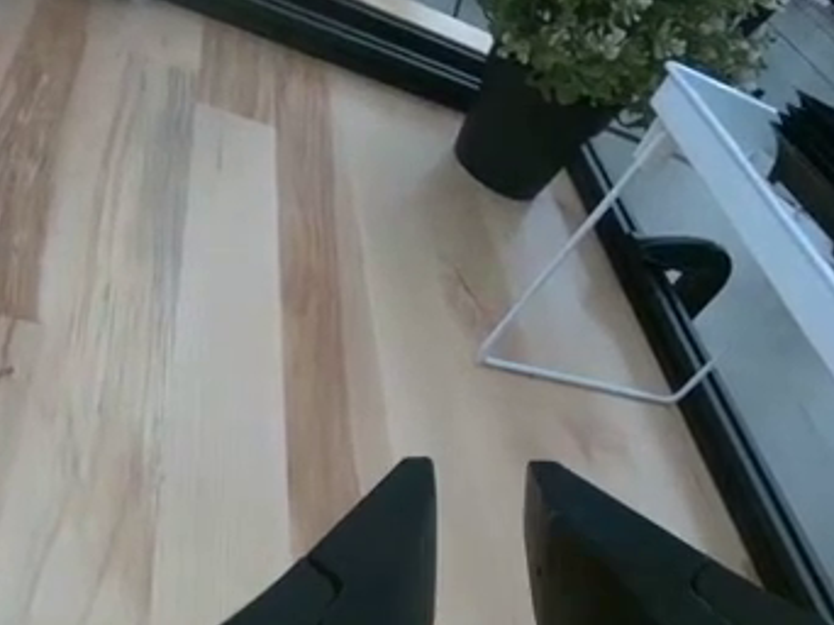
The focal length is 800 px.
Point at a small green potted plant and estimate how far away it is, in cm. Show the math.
Location: (603, 10)
Endpoints: (493, 56), (759, 56)
Size in pixels = 759 - 493 = 266 px
True size ≈ 13.5 cm
Distance = focal length × true size / size in pixels = 800 × 13.5 / 266 = 40.6 cm
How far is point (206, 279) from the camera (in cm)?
32.3
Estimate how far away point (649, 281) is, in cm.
46.8
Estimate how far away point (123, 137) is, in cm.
36.1
